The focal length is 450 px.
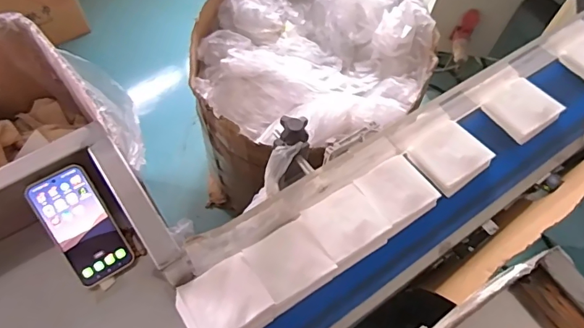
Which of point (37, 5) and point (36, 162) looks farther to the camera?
point (37, 5)

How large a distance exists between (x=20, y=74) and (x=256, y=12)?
0.59 meters

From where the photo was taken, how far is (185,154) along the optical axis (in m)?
1.67

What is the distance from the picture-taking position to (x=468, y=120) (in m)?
0.79

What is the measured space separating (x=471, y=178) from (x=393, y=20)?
23.15 inches

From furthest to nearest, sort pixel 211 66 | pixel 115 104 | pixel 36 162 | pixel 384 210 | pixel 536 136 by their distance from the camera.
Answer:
1. pixel 211 66
2. pixel 115 104
3. pixel 536 136
4. pixel 384 210
5. pixel 36 162

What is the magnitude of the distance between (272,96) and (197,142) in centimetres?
58.2

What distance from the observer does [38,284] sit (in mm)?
591

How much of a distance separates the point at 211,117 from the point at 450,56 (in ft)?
3.45

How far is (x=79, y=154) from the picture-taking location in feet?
1.94

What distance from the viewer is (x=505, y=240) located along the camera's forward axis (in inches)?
25.13

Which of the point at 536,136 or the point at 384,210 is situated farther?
the point at 536,136

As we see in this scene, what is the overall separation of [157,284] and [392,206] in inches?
13.66

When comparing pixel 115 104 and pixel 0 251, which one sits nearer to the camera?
pixel 0 251

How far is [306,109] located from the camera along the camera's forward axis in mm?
1048

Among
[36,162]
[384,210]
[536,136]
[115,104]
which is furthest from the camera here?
[115,104]

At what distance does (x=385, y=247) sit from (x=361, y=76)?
631 mm

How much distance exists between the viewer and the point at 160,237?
0.54m

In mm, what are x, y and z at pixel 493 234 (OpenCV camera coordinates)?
(310, 108, 694)

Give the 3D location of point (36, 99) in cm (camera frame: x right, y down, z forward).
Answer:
(-63.5, -16.1, 111.8)

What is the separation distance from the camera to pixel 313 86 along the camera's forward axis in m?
1.10

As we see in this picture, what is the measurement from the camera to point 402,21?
113.0 cm

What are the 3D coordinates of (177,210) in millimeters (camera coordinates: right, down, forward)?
(-381, 156, 1494)
